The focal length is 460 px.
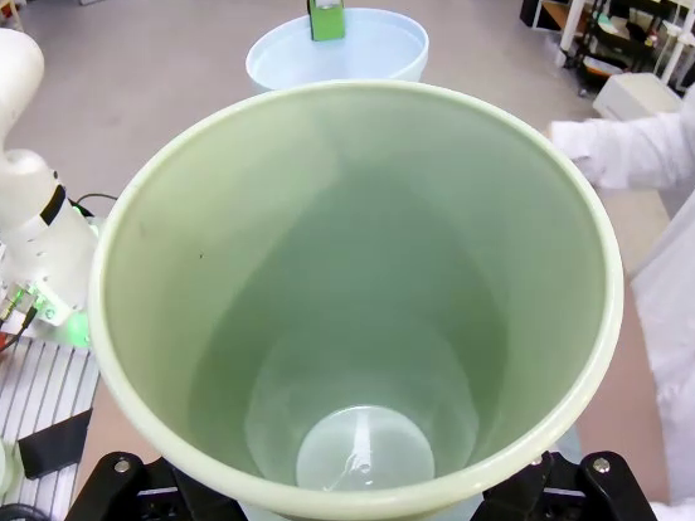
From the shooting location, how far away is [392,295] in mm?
147

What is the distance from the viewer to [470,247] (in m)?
0.123

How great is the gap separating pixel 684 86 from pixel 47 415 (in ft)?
11.618

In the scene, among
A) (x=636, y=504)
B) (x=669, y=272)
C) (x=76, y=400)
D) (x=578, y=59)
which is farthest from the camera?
(x=578, y=59)

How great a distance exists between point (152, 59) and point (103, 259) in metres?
2.830

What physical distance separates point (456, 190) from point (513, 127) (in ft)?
0.083

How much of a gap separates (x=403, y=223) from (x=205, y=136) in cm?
6.0

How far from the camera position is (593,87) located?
90.13 inches

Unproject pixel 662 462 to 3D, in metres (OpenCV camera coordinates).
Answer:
(0.328, 0.211, 0.363)

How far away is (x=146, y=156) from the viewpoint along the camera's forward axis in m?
1.893

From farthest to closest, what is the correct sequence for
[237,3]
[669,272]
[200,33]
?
1. [237,3]
2. [200,33]
3. [669,272]

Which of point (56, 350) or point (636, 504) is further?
point (56, 350)

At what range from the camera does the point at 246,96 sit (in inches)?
84.00

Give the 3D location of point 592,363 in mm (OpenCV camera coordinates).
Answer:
(38, 16, 63)

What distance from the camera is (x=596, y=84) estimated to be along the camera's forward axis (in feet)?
7.554

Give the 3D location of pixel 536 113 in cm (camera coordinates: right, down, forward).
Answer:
(96.3, -74.9, 211.3)

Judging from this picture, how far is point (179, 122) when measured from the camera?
6.632ft

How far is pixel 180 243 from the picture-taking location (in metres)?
0.106

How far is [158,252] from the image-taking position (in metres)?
0.099

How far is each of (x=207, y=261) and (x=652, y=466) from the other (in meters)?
0.477

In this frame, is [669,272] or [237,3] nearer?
[669,272]

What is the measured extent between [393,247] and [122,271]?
78mm

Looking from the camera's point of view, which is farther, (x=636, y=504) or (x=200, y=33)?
(x=200, y=33)
